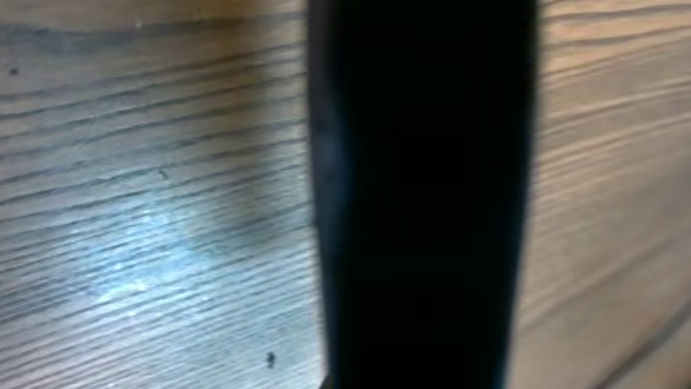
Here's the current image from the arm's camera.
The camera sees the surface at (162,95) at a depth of 0.136 meters.
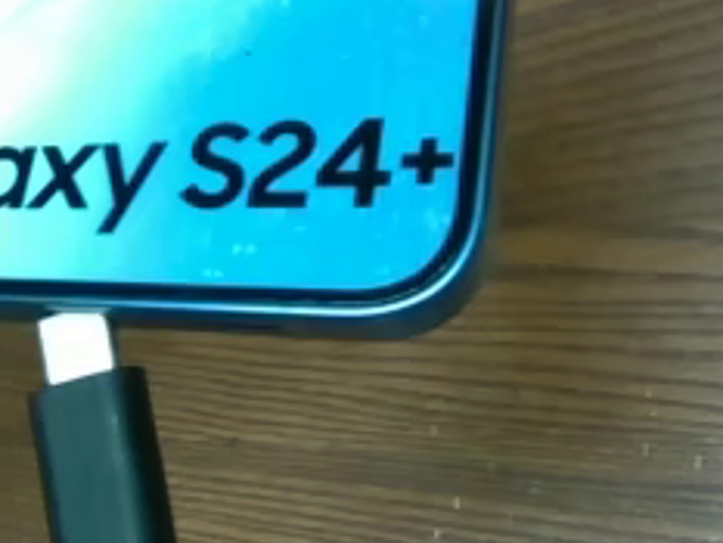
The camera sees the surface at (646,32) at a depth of 0.326 meters.
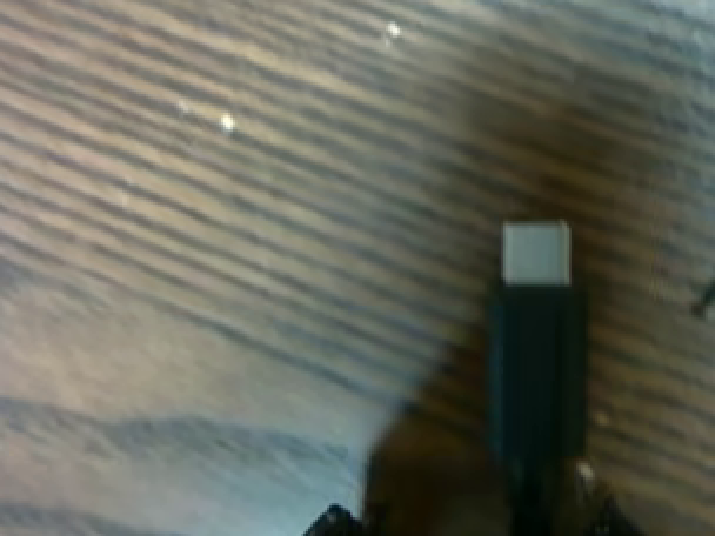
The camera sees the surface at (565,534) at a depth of 0.094 meters.
